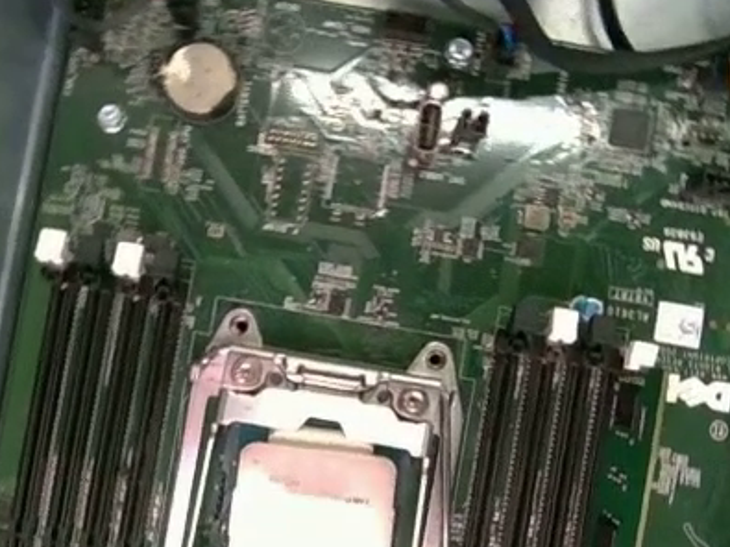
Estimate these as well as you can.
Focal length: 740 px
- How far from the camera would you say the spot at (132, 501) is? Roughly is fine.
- Close to 197 millimeters.
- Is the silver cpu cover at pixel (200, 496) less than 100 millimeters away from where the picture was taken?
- Nope.
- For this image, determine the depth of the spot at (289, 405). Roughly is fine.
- That's 197 millimeters.
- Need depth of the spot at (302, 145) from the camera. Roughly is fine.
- I'd say 210 millimeters.
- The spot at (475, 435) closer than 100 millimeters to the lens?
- Nope.
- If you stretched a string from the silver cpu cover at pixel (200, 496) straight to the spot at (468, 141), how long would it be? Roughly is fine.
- About 124 millimeters apart.
